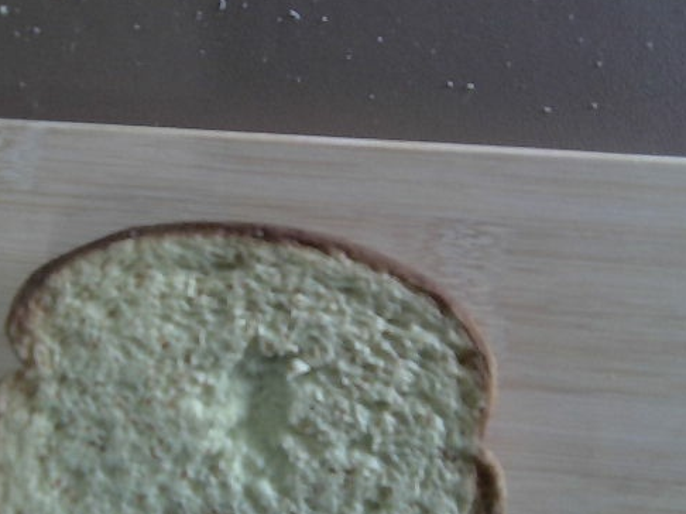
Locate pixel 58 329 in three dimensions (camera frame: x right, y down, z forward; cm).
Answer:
(-5.8, 1.5, 13.3)

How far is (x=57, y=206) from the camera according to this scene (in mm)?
152

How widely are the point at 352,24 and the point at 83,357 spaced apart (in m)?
0.104

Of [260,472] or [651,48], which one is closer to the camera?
[260,472]

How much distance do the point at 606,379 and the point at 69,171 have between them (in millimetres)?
131

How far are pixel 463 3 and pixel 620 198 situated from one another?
6.3 cm

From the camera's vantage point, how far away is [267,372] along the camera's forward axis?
132mm

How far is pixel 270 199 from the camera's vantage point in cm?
15.0

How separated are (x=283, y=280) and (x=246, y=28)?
0.075 meters

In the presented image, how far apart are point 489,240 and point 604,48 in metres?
0.061

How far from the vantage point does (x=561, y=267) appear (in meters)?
0.146

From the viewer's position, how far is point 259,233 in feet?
0.431

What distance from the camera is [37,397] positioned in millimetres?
133

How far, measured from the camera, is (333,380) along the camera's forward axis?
131mm

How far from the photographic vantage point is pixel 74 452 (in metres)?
0.132

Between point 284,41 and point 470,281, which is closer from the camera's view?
point 470,281

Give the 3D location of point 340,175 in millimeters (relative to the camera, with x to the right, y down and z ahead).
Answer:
(-1, -18, 149)

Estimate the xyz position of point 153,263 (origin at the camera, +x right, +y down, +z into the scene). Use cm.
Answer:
(-3.9, 0.1, 13.3)

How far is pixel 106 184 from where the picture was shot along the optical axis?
0.496 ft

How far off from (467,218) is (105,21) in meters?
0.108
